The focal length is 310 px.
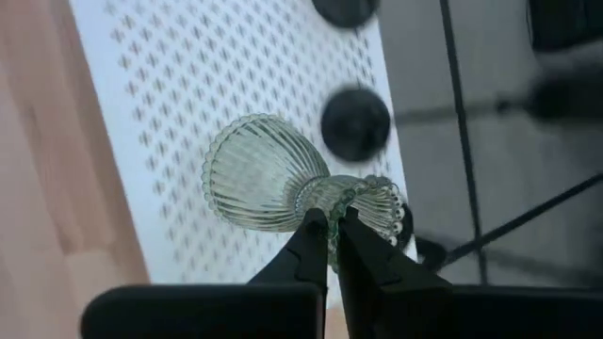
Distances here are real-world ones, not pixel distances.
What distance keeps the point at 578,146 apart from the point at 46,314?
327.9cm

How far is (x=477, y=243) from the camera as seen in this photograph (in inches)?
74.34

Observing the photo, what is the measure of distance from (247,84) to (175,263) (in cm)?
13.6

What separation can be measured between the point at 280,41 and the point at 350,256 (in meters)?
0.205

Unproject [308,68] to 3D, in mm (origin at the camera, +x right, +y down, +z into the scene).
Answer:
(6, -84, 250)

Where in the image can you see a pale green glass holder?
[273, 184]

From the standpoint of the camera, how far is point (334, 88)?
0.261m

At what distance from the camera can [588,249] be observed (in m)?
2.526

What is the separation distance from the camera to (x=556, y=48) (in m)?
2.093

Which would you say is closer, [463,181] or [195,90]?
[195,90]

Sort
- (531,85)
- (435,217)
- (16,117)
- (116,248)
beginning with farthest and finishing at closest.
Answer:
1. (531,85)
2. (435,217)
3. (116,248)
4. (16,117)

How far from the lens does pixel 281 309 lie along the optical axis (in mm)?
35

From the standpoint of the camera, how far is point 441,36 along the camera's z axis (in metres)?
1.749

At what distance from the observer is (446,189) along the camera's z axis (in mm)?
1759

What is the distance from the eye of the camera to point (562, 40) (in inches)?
79.96

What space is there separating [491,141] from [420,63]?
0.742m

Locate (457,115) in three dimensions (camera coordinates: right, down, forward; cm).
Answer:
(92.2, -33.2, 180.5)

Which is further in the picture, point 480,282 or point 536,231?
point 536,231
